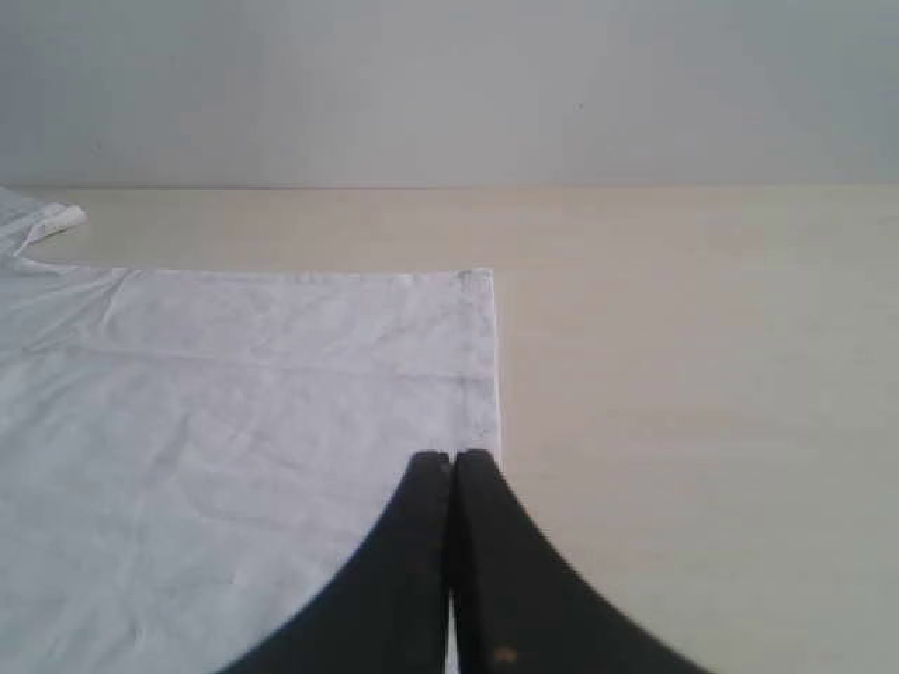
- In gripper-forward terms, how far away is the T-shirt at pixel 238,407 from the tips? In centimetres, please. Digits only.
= 25.2
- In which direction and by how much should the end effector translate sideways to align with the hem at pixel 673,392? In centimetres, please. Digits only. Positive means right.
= 13.5
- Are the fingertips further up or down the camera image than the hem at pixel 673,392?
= down
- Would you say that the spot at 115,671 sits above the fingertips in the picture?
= no
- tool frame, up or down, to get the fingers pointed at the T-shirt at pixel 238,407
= down
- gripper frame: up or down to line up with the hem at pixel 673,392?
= down
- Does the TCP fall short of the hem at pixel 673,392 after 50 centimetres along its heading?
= no
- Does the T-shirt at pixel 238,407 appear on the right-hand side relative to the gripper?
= no
